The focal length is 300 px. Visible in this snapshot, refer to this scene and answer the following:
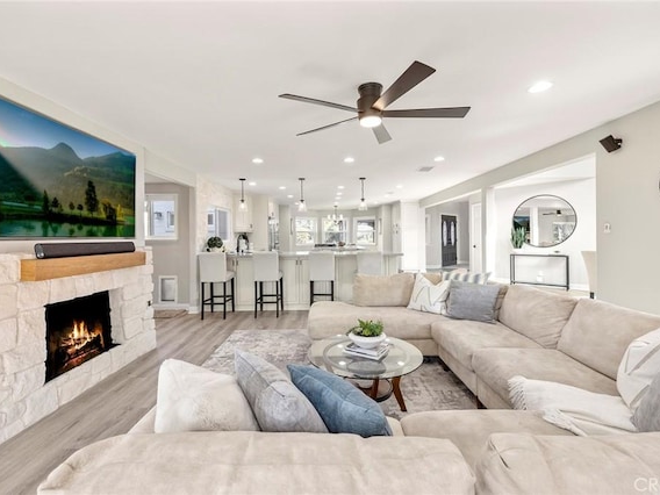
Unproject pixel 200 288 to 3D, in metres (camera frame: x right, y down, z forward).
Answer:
(-2.33, 0.74, 5.50)

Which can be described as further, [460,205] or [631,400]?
[460,205]

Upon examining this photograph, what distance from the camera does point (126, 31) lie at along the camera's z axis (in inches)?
68.8

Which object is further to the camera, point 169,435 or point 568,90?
point 568,90

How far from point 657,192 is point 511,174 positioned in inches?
93.5

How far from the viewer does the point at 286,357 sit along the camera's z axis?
11.1 ft

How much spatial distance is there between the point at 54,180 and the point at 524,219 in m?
8.15

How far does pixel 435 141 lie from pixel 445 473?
386 cm

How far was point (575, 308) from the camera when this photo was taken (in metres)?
2.29

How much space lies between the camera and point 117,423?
2.23 meters

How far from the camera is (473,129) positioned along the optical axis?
3.46 metres

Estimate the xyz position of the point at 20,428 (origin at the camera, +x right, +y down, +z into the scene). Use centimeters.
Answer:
(-215, 125, 213)

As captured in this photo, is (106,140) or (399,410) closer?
(399,410)

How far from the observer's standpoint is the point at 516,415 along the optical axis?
142cm

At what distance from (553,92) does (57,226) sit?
442cm

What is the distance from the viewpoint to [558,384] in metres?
1.68

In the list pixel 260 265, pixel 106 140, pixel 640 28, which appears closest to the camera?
pixel 640 28

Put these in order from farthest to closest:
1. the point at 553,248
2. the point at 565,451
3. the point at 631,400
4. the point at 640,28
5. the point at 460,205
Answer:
the point at 460,205, the point at 553,248, the point at 640,28, the point at 631,400, the point at 565,451

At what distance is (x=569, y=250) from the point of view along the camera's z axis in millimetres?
6575

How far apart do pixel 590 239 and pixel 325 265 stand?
575 centimetres

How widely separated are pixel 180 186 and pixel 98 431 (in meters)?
4.38

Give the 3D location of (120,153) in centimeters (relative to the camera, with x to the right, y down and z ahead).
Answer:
(-236, -105, 344)

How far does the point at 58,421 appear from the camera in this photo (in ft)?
7.45
